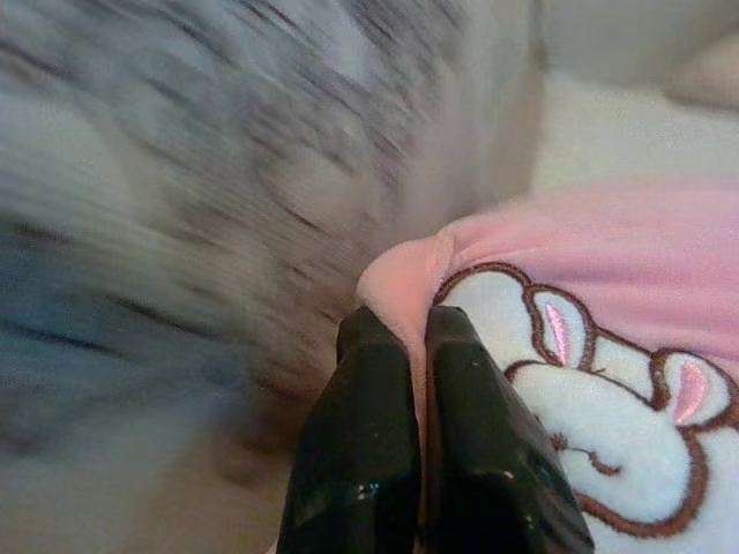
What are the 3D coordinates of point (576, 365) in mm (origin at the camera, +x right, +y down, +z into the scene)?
(42, 18, 97)

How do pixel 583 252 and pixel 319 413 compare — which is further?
pixel 583 252

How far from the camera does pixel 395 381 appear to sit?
2.66 inches

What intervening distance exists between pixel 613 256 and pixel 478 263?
3.2 cm

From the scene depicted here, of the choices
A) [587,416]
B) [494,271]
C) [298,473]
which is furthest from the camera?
[494,271]

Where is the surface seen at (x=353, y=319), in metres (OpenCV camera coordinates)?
(-0.004, 0.007, 0.087)

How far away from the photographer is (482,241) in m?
0.114

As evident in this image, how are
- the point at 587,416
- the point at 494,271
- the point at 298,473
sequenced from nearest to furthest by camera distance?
the point at 298,473
the point at 587,416
the point at 494,271

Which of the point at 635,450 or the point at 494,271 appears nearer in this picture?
the point at 635,450

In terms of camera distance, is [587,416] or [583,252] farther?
[583,252]

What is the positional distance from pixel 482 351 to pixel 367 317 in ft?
0.070

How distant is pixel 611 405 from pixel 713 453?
1.8 centimetres

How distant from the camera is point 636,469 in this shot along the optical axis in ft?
0.264

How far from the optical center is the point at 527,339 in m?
0.100

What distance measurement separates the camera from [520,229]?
119mm

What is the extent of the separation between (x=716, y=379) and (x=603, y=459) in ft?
0.122

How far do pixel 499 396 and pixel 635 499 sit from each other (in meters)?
0.035

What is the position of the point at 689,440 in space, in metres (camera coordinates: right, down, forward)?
(0.058, 0.029, 0.086)

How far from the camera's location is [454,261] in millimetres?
109

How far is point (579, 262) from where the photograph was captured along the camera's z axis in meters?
0.110

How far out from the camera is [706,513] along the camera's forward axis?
0.078 metres

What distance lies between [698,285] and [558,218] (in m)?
0.035

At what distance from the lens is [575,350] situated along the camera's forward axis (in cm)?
10.0
